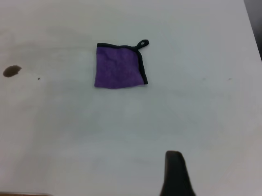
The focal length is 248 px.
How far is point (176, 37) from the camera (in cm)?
62.5
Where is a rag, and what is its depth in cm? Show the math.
Location: (119, 66)
Endpoints: (96, 63), (142, 64)
Apparent size = sqrt((142 - 96)^2 + (64 - 63)^2) = 46 px
Physical size ≈ 10.7 cm
Distance from the camera = focal length * physical size / apparent size = 248 * 10.7 / 46 = 57.7 cm
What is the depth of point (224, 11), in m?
0.67
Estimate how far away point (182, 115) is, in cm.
52.2
